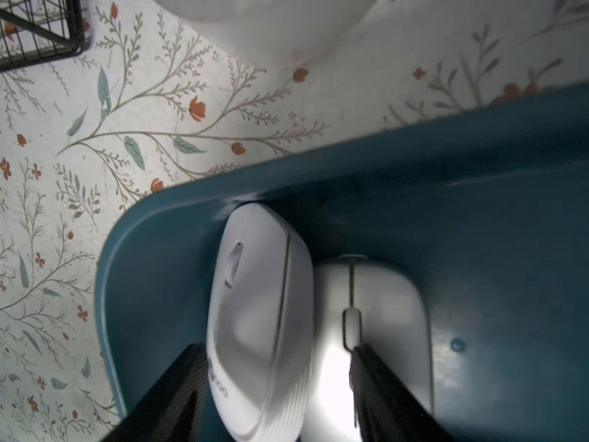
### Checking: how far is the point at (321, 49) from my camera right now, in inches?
I'd estimate 4.0in.

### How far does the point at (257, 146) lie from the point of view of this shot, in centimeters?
12.3cm, roughly.

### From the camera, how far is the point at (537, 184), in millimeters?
Looks like 89mm.

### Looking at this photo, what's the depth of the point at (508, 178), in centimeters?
I'd say 9.1cm.

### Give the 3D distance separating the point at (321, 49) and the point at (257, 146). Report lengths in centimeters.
I'd say 4.8cm.

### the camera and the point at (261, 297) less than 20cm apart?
Yes

